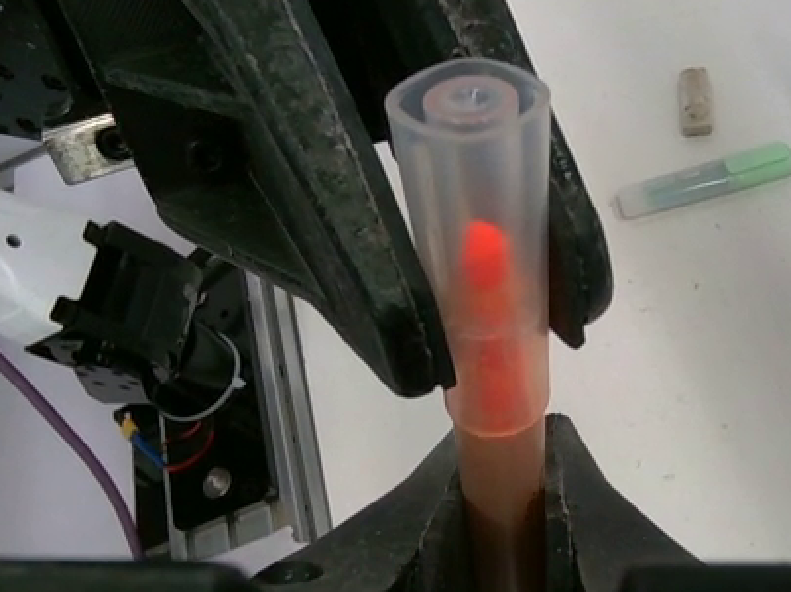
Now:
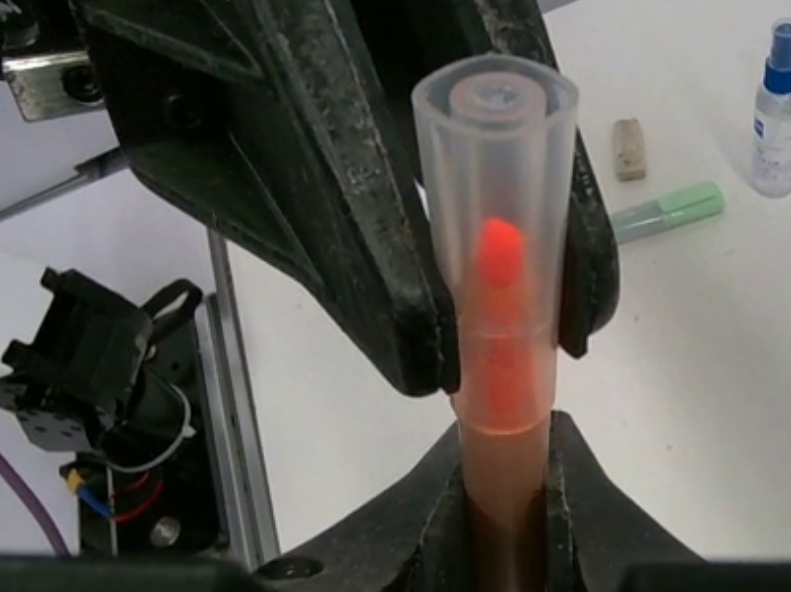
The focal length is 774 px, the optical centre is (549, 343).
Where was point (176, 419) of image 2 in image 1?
[226, 370]
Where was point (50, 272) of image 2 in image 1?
[91, 226]
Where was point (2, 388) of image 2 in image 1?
[58, 345]
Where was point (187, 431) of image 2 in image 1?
[238, 383]
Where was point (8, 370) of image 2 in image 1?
[59, 327]
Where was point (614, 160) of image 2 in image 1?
[680, 113]
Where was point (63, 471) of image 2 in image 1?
[118, 416]
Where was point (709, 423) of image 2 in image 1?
[767, 403]
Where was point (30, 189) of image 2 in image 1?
hidden
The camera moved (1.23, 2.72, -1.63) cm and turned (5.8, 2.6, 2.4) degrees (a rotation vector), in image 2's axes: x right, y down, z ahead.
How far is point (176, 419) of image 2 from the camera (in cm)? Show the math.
Match in image 1: (226, 370)
Lens distortion: small
Without the rotation = (226, 370) rotated by (-5.8, -2.6, -2.4) degrees = (184, 465)
Disparity in y = 465 - 419 = 46 px
Pixels from centre = 465 - 343 = 122 px
Depth = (focal length * move down - pixels from centre * move ahead) / disparity = (774 * 2.72 - 122 * (-1.63)) / 46 = (2105.28 - (-198.86)) / 46 = 2304.14 / 46 = 50.1 cm
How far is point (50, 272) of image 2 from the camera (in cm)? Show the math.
Match in image 1: (91, 226)
Lens distortion: small
Without the rotation = (91, 226) rotated by (-5.8, -2.6, -2.4) degrees = (44, 323)
Disparity in y = 323 - 272 = 51 px
Pixels from centre = 323 - 343 = -20 px
Depth = (focal length * move down - pixels from centre * move ahead) / disparity = (774 * 2.72 - (-20) * (-1.63)) / 51 = (2105.28 - 32.6) / 51 = 2072.68 / 51 = 40.6 cm
